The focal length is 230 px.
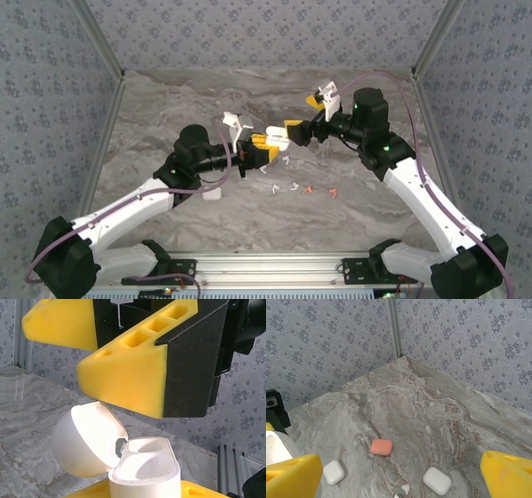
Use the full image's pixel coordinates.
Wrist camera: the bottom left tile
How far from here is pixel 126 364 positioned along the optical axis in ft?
0.308

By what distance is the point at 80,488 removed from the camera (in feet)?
1.423

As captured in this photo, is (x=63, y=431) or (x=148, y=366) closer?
(x=63, y=431)

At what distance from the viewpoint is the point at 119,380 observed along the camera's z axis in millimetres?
98

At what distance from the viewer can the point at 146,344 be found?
3.71 inches

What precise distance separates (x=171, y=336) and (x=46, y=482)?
1.368ft

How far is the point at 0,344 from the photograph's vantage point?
0.734m

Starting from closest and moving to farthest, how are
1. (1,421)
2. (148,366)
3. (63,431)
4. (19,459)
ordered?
(63,431) → (148,366) → (19,459) → (1,421)

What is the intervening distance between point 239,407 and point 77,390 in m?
0.533

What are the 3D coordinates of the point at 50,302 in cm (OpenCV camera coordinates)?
(-6.1, -7.1, 17.7)

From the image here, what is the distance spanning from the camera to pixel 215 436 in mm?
718

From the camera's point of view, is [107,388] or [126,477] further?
[107,388]

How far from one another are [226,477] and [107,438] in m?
0.598

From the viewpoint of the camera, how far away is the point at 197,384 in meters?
0.109

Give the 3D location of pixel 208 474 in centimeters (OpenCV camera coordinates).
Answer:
(19.1, 19.3, 56.9)

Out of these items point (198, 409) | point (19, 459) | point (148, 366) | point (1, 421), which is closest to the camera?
point (148, 366)

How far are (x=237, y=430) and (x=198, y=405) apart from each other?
0.646 m

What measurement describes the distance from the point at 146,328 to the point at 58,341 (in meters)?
0.105

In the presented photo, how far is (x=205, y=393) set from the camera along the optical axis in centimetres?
11.6

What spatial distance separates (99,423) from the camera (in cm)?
7.6

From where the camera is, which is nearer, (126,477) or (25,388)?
(126,477)

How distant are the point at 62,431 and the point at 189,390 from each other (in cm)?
6.4

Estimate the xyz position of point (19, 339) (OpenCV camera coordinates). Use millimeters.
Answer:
(-375, -193, 786)
